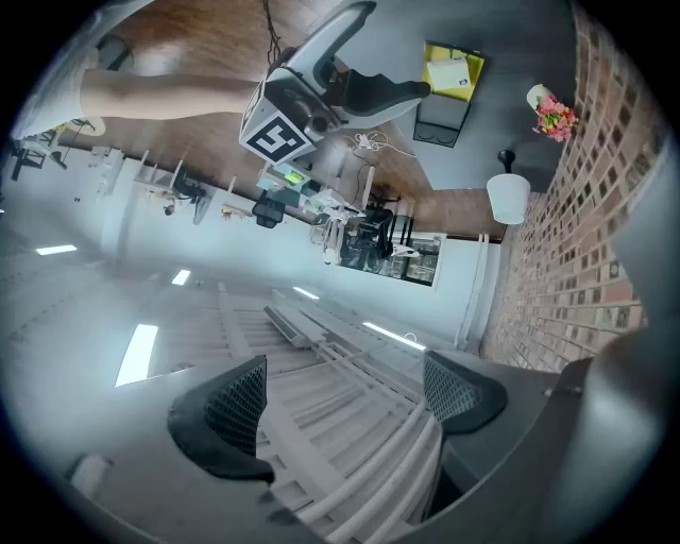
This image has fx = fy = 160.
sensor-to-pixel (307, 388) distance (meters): 1.65
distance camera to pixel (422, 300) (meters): 3.67
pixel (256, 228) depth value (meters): 4.12
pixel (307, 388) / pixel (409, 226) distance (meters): 3.69
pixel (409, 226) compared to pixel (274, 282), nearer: pixel (409, 226)
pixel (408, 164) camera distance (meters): 1.73
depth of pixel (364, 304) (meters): 4.68
